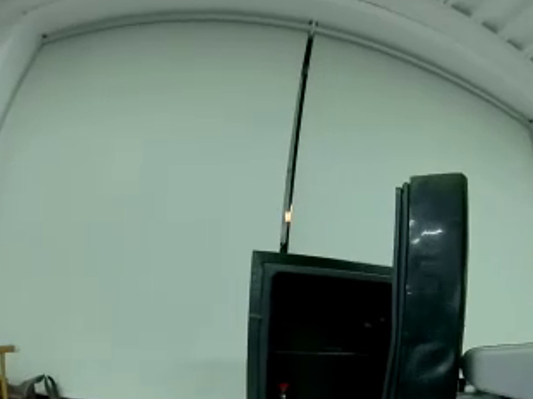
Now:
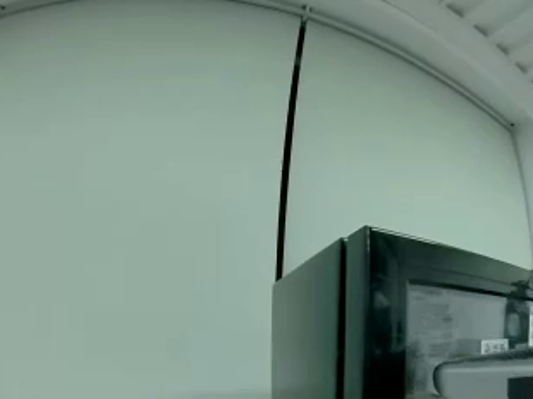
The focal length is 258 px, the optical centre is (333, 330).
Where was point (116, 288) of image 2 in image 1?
[154, 274]
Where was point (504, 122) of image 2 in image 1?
[522, 119]
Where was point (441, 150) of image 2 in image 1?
[446, 151]
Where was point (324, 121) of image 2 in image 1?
[328, 131]
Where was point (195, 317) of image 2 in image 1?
[213, 299]
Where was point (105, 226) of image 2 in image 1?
[146, 227]
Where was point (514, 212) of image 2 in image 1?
[529, 210]
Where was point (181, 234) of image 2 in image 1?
[205, 234]
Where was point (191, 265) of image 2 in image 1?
[212, 259]
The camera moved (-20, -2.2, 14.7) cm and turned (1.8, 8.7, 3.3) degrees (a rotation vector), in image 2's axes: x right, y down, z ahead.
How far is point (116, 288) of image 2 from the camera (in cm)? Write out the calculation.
In image 1: (154, 274)
Lens distortion: too large to triangulate
Depth by eye ≈ 66.4 cm
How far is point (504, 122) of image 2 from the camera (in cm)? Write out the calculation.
In image 1: (522, 119)
Lens distortion: too large to triangulate
Depth by eye ≈ 145.2 cm
